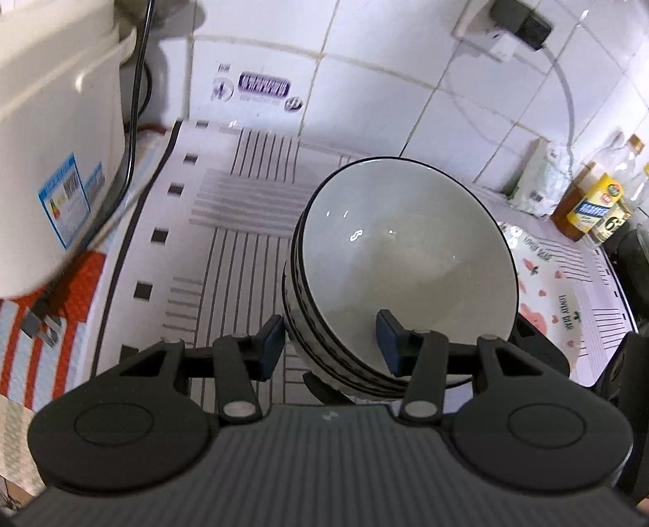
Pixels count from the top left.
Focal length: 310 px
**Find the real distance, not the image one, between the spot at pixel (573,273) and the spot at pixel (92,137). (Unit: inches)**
approximately 26.7 inches

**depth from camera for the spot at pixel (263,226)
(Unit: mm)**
approximately 294 millimeters

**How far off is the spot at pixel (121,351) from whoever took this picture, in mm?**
approximately 193 millimeters

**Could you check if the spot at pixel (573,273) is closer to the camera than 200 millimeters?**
no

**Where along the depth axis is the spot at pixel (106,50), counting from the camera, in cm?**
approximately 15.0 centimeters

